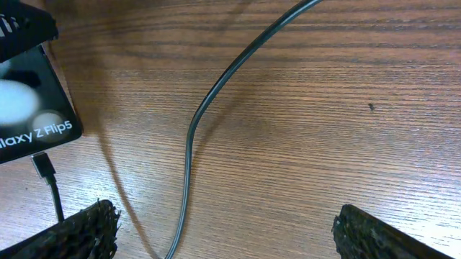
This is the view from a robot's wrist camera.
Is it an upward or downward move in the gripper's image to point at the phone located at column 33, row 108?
Up, toward the phone located at column 33, row 108.
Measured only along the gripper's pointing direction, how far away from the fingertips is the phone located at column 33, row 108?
Around 9.7 cm forward.
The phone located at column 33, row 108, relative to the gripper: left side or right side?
Looks like left.
